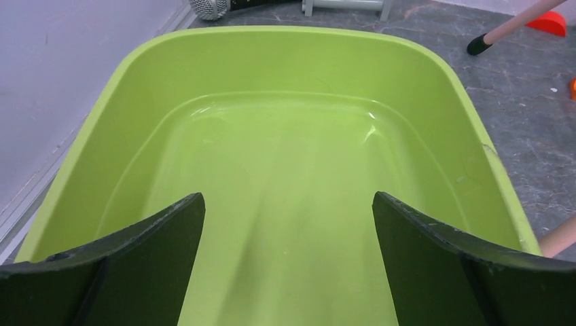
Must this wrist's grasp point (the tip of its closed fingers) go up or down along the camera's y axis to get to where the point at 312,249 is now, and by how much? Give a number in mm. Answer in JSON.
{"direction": "down", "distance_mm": 50}

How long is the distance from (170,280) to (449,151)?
0.704 feet

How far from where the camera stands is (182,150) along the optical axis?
0.280 m

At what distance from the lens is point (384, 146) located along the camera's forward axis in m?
0.291

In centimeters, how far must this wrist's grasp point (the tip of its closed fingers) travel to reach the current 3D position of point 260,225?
10.5

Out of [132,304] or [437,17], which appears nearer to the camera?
[132,304]

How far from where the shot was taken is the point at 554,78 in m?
0.359

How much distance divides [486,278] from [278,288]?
0.179 meters

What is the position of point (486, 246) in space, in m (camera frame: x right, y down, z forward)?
(0.053, 0.023, 0.081)

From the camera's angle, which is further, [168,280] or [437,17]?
[437,17]

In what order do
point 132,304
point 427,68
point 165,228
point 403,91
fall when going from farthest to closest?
point 403,91, point 427,68, point 165,228, point 132,304

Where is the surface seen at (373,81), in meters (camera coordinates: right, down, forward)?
(0.078, -0.081, 0.286)

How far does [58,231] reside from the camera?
0.169 meters

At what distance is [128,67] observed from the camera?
0.749 feet

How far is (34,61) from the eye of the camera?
0.936 feet

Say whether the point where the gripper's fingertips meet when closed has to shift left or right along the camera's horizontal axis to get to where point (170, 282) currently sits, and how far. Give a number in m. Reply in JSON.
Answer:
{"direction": "left", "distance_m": 0.042}

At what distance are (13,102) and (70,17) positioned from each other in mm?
106

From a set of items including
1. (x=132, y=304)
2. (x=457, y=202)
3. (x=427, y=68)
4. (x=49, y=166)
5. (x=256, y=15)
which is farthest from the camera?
(x=256, y=15)

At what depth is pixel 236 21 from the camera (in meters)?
0.393

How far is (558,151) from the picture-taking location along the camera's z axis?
30.0 cm

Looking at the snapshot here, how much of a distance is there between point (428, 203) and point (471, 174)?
0.048 meters

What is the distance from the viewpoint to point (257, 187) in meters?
0.265

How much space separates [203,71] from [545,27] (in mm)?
467

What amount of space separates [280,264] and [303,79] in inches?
6.97

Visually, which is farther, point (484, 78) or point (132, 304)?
point (484, 78)

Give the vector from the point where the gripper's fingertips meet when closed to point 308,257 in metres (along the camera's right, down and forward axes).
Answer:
(0.015, 0.055, 0.084)

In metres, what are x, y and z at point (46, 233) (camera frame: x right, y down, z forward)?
(-0.136, 0.038, 0.161)
